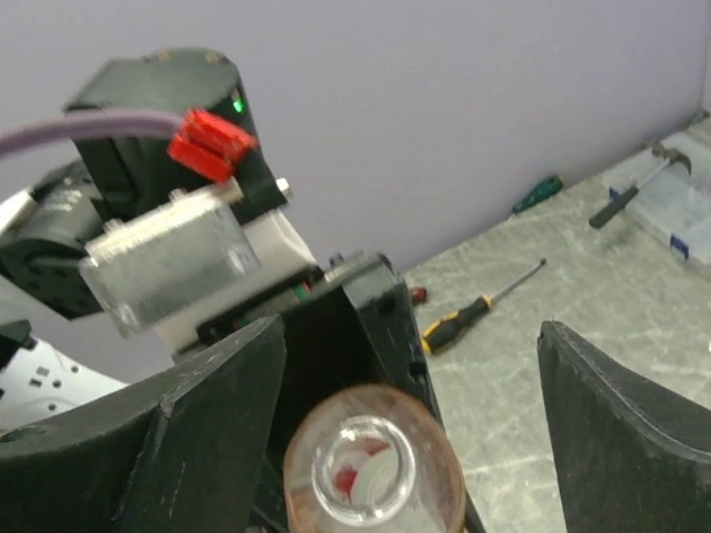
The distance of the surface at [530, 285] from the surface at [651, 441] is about 67.9 cm.
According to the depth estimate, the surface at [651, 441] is 6.8 cm from the camera.
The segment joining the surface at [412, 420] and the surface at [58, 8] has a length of 54.6 cm.
